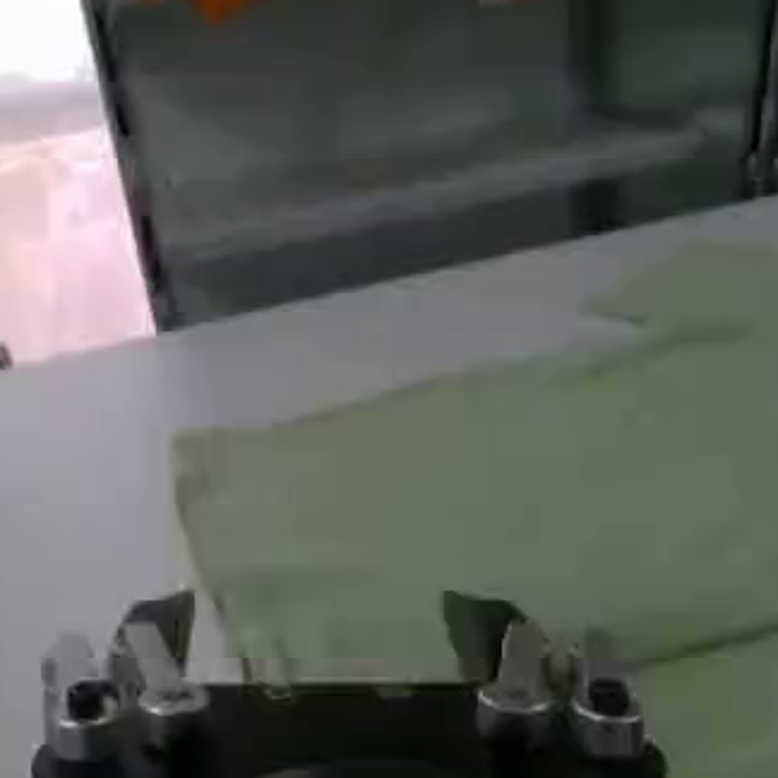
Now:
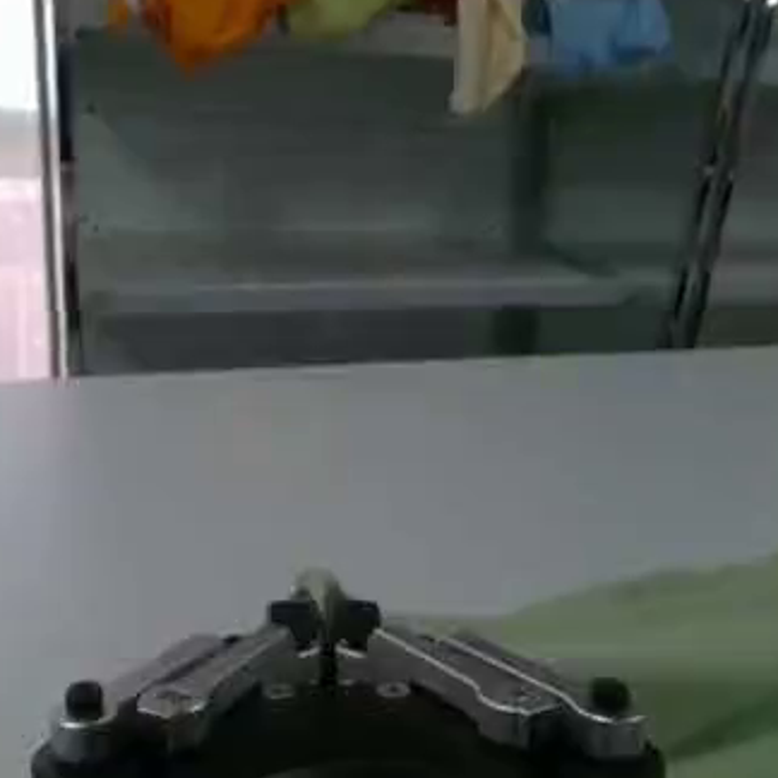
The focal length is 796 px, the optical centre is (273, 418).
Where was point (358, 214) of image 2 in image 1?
[416, 115]
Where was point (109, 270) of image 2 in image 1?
[183, 220]
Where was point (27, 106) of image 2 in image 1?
[87, 72]
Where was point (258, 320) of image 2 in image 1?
[333, 237]
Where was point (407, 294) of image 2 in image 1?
[465, 191]
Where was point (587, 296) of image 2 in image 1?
[655, 157]
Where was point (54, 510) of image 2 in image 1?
[142, 447]
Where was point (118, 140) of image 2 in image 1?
[174, 92]
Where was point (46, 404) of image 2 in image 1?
[132, 362]
